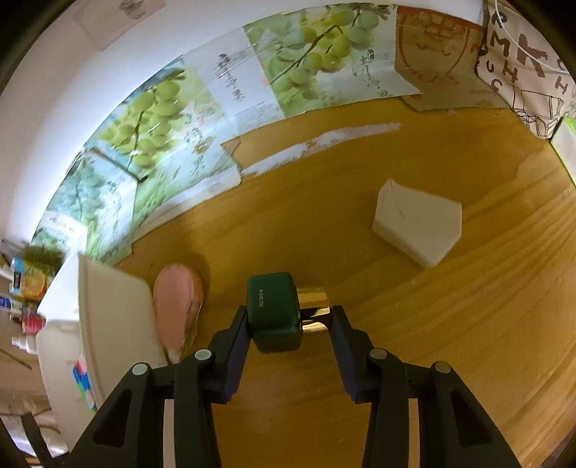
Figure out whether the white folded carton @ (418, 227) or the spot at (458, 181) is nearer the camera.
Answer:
white folded carton @ (418, 227)
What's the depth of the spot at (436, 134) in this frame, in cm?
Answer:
15.7
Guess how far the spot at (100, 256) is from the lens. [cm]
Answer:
23.4
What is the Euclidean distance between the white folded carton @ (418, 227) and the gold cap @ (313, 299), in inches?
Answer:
3.1
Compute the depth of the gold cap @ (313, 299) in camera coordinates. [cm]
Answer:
11.3
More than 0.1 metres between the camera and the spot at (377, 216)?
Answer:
yes
